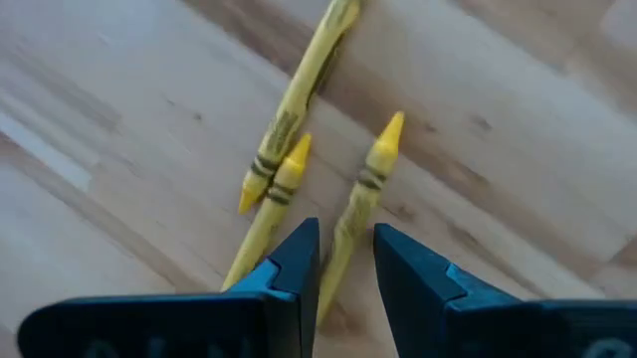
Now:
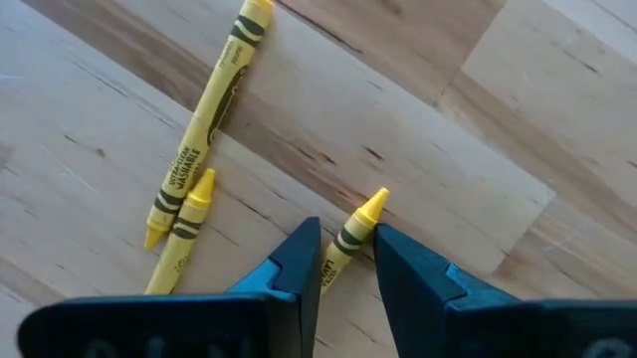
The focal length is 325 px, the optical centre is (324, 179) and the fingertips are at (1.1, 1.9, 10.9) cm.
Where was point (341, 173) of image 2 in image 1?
[442, 142]
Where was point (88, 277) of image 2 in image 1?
[186, 238]
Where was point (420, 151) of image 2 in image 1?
[533, 121]
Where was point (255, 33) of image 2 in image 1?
out of view
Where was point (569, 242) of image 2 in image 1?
out of view
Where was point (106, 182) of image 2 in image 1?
[206, 146]
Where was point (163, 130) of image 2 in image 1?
[260, 94]
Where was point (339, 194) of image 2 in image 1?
[437, 163]
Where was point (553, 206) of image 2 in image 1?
out of view
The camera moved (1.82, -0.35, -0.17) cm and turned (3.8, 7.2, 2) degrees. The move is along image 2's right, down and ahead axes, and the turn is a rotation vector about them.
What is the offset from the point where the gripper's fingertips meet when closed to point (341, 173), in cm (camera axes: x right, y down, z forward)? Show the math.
Match in image 1: (442, 142)
Lens distortion: small
With the camera's turn undone = (442, 142) rotated by (-3.8, -7.2, -2) degrees = (396, 161)
Disparity in x = 396 - 341 = 55 px
Pixels from centre = 396 - 324 = 72 px
Depth = (focal length * move right - pixels from centre * move ahead) / disparity = (325 * 1.82 - 72 * (-0.17)) / 55 = (591.5 - (-12.24)) / 55 = 603.74 / 55 = 11.0 cm
Right of the camera = (x - centre x) * depth / focal length = (341 - 324) * 11.0 / 325 = 0.6 cm
Down from the camera = (y - centre y) * depth / focal length = (173 - 179) * 11.0 / 325 = -0.2 cm
From the fingertips = (right, down, depth) - fingertips = (0.6, -0.2, 11.0) - (1.1, 1.9, 10.9) = (-0.5, -2.1, 0.1) cm
Between the fingers? no
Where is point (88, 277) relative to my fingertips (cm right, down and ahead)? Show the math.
Match in image 1: (186, 238)
Lens distortion: small
With the camera's turn undone = (186, 238) rotated by (-3.8, -7.2, -2) degrees = (135, 271)
Disparity in x = 135 - 88 = 47 px
Pixels from centre = 135 - 324 = -189 px
Depth = (focal length * move right - pixels from centre * move ahead) / disparity = (325 * 1.82 - (-189) * (-0.17)) / 47 = (591.5 - 32.13) / 47 = 559.37 / 47 = 11.9 cm
Right of the camera: about -8.8 cm
Down from the camera: about 3.7 cm
From the fingertips = (right, down, depth) - fingertips = (-8.8, 3.7, 11.9) - (1.1, 1.9, 10.9) = (-9.9, 1.8, 1.0) cm
Between the fingers? no
